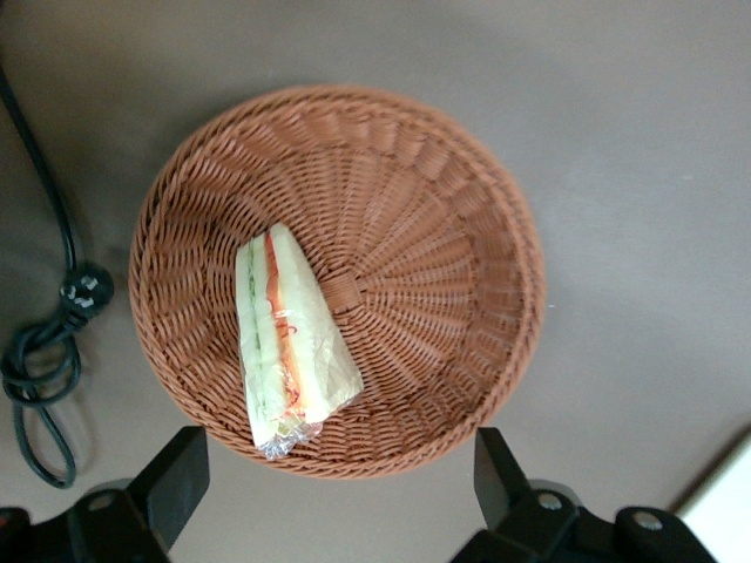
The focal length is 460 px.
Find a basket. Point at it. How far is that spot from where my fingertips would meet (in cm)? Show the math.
Where the fingertips would meet: pixel (344, 433), depth ≈ 16.3 cm
Basket: pixel (411, 223), depth ≈ 34.0 cm
Forward = object depth - fingertip depth = 34.0 - 16.3 = 17.7 cm
Right of the fingertips ≈ 3.6 cm
Down from the fingertips ≈ -10.0 cm
Distance = sqrt(forward^2 + right^2 + down^2) = sqrt(17.7^2 + 3.6^2 + (-10.0)^2) = 20.6 cm
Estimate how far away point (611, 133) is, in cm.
33.7
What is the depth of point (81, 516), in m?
0.098
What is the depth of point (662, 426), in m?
0.411
